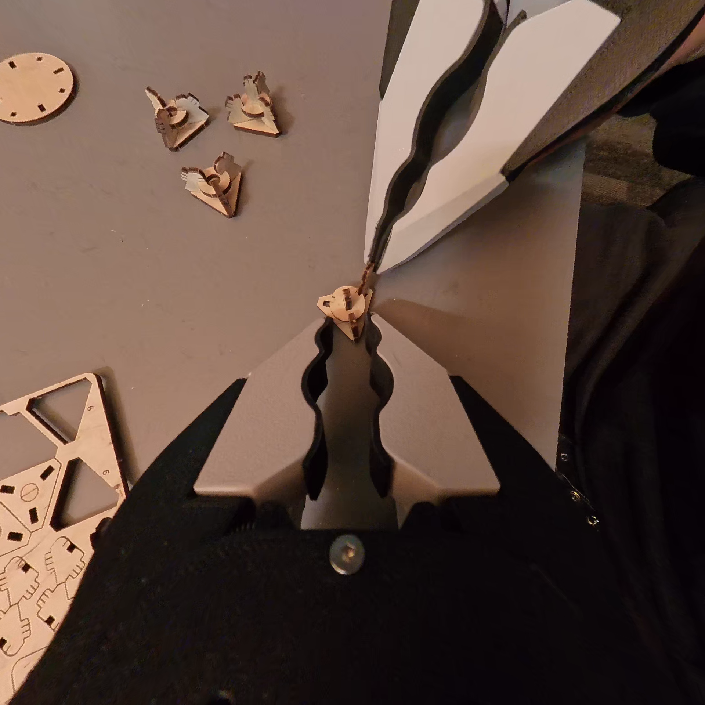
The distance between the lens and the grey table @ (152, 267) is 15.9 centimeters.
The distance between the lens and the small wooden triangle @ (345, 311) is 14.6 centimeters.
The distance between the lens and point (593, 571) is 5.2 centimeters.
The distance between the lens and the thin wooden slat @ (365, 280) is 15.4 centimeters.
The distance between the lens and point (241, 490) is 6.4 centimeters.
